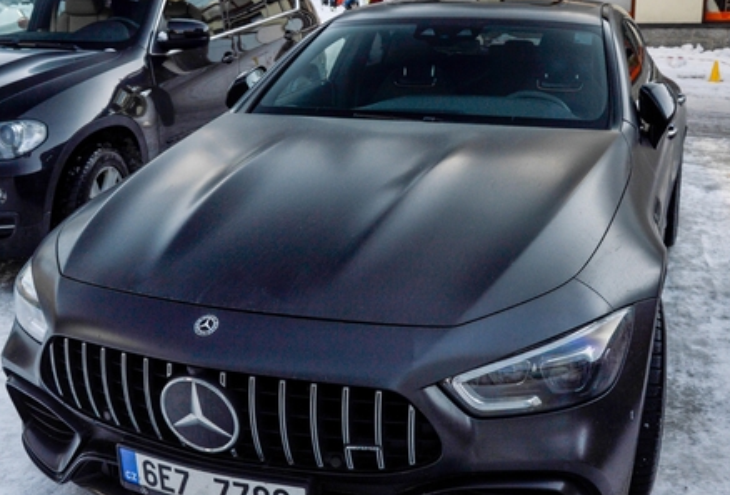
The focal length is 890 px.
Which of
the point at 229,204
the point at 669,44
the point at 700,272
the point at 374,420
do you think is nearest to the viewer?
the point at 374,420

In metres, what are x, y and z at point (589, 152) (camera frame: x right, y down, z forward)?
(0.75, -0.32, 3.03)

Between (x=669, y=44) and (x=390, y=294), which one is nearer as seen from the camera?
(x=390, y=294)

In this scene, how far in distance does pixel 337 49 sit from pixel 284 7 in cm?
308

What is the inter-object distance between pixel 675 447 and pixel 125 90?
3.48m

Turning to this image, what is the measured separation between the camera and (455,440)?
2023 millimetres

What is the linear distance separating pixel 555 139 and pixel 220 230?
1272 millimetres

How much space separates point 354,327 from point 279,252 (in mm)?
416

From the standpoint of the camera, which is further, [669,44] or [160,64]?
[669,44]

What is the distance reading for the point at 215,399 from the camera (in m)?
2.10

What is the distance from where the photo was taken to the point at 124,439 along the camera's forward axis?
2.27 meters

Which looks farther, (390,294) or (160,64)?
(160,64)

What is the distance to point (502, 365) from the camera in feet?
6.75

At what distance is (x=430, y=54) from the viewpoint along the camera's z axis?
3751 millimetres

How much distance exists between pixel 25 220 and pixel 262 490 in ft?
9.20

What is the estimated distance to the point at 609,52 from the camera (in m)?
3.65

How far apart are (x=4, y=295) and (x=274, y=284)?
279 cm

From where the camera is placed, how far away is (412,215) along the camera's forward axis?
2.58 meters

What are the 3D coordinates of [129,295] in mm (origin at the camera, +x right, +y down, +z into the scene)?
(-616, 126, 2307)

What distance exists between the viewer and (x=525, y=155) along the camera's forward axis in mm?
2995

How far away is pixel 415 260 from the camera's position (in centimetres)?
234

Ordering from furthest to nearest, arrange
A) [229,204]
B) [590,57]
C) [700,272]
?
[700,272] → [590,57] → [229,204]

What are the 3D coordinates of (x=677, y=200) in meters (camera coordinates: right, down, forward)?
(1.75, -0.26, 5.08)
